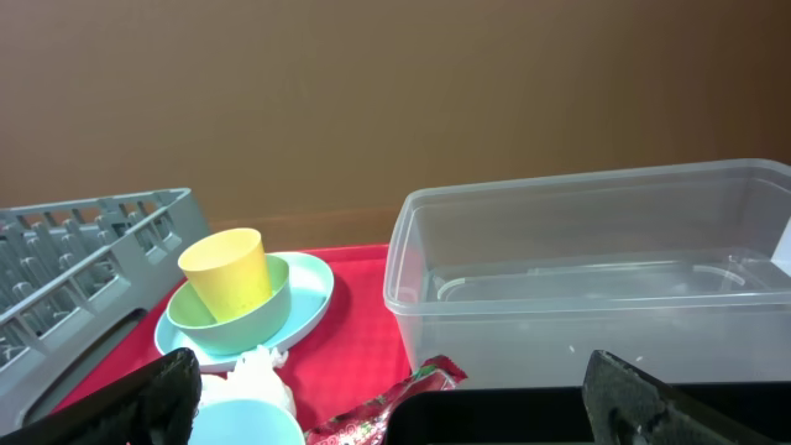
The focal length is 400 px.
Suppose the arm on whichever side of the frame is closer handles the yellow cup. Is that the right-side arm?
[a] no
[b] yes

[a]

Should someone who says the yellow cup appears left of the gripper in the wrist camera view be corrected?
[a] no
[b] yes

[a]

